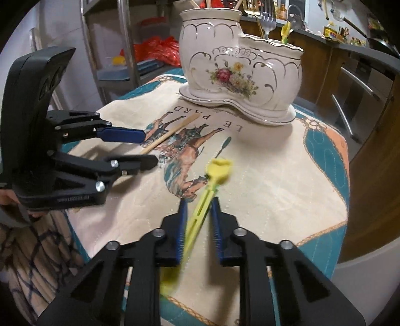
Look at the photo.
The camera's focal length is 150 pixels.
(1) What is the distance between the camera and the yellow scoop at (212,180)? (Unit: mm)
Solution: 142mm
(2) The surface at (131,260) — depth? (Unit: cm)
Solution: 6.3cm
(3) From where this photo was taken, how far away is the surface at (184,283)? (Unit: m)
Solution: 0.088m
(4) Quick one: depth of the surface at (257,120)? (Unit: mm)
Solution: 187mm
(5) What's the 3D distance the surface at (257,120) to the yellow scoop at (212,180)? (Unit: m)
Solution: 0.106m
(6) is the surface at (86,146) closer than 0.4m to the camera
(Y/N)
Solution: Y
